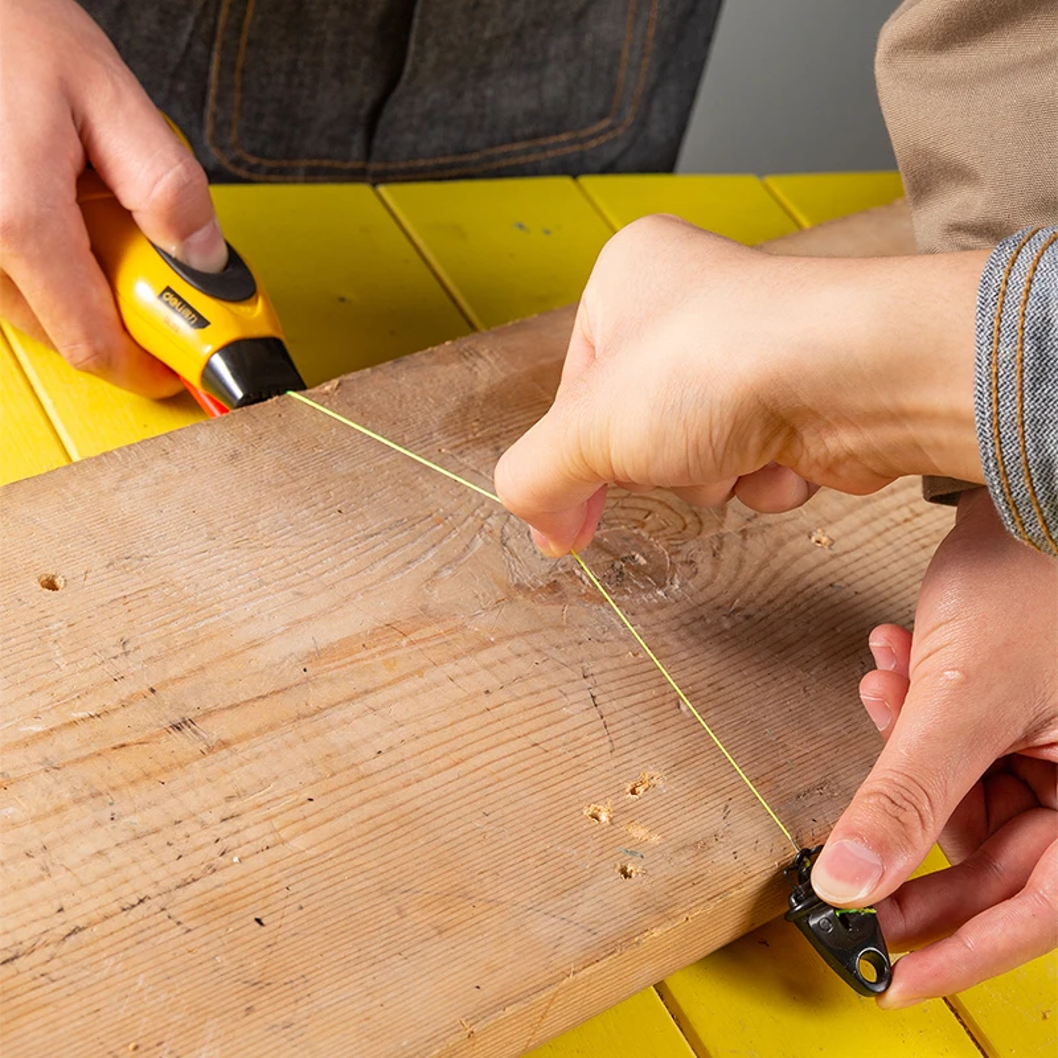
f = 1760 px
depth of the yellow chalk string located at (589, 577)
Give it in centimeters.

~47.2 cm

